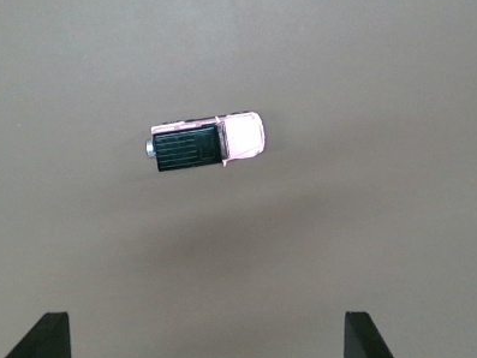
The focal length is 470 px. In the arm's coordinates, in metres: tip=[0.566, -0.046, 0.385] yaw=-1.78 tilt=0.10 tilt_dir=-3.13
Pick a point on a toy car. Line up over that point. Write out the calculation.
Toy car: pixel (230, 137)
Going straight down, the gripper lands at: (221, 144)
Gap right in the picture ≈ 0.010 m
Gap up in the picture ≈ 0.003 m
Picture right, in the arm's axes = (cos(yaw), sin(yaw)) = (cos(-1.78), sin(-1.78)) = (-0.208, -0.978)
Picture up, in the arm's axes = (-sin(yaw), cos(yaw)) = (0.978, -0.208)
Move = gap right × picture right + gap up × picture up = 0.010 × (-0.208, -0.978) + 0.003 × (0.978, -0.208) = (0.001, -0.010) m
New position = tip + move = (0.566, -0.046) + (0.001, -0.010) = (0.567, -0.056) m
Length of the move = √(0.001² + (-0.010)²) = 0.010 m
Lined up before moving (within 0.02 m)? 0.010 < 0.02, so yes
